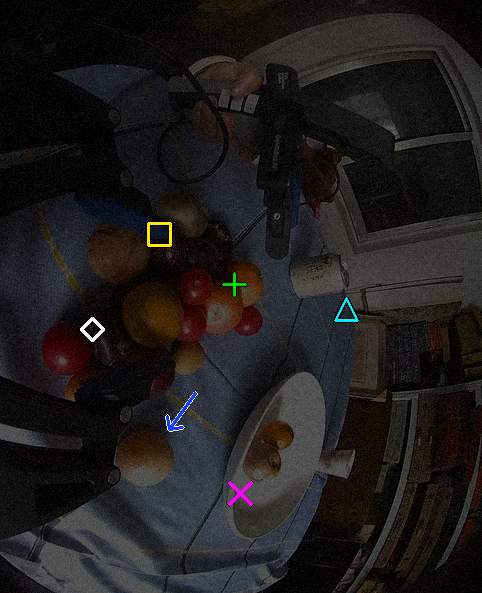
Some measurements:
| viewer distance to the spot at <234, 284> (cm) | 21.0 |
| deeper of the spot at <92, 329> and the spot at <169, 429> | spot at <169, 429> |
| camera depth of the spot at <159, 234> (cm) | 10.8 |
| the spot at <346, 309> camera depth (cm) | 64.2 |
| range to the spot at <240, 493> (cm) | 20.3 |
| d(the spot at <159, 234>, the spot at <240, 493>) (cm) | 29.2 |
